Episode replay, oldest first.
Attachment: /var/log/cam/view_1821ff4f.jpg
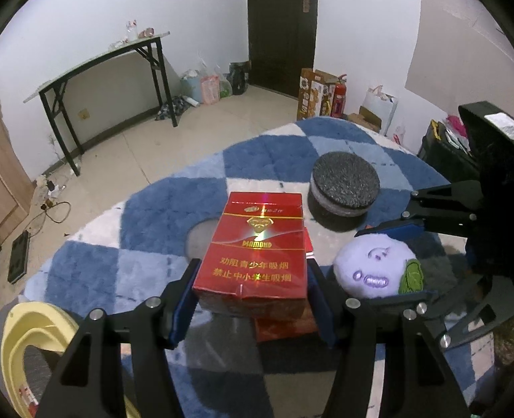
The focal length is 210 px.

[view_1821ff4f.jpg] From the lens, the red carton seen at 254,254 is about 10 centimeters away.
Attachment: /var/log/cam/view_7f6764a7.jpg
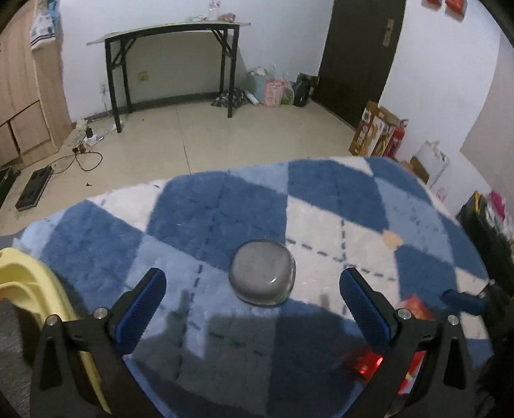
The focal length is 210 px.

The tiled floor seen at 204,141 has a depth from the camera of 116 centimeters.
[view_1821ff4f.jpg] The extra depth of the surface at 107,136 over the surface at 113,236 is 114 centimeters.
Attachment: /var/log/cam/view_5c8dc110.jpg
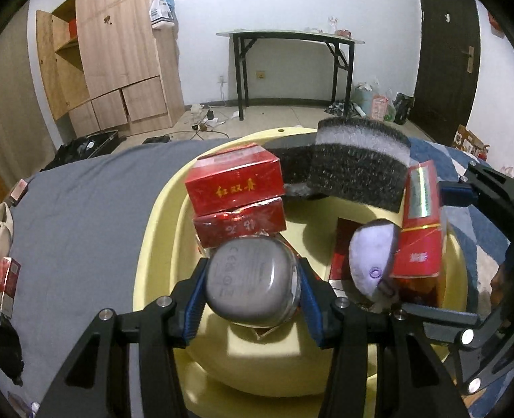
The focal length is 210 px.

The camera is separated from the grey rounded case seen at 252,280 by 9 centimeters.
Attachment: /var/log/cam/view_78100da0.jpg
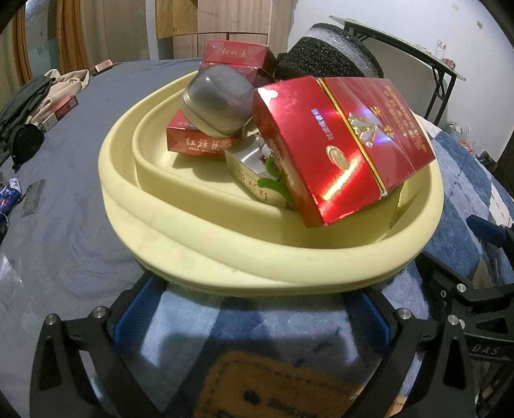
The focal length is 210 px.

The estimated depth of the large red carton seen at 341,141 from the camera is 7 centimeters.
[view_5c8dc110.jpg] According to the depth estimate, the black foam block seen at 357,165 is 10 centimeters from the camera.
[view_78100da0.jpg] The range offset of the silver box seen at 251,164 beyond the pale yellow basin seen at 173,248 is 4 centimeters.
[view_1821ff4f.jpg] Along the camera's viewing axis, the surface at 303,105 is 125 centimeters out.
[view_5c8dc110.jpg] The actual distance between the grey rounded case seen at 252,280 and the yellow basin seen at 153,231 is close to 10 centimeters.
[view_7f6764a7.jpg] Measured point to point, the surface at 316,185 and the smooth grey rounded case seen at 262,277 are 15 centimeters apart.
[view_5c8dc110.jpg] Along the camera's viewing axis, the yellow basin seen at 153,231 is 15 centimeters out.
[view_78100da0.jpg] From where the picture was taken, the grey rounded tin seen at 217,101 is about 10 centimeters away.
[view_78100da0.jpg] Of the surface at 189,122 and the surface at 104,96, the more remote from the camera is the surface at 104,96.
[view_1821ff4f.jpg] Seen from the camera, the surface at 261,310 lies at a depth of 9 centimeters.
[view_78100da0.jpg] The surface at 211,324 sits 9 centimeters from the camera.
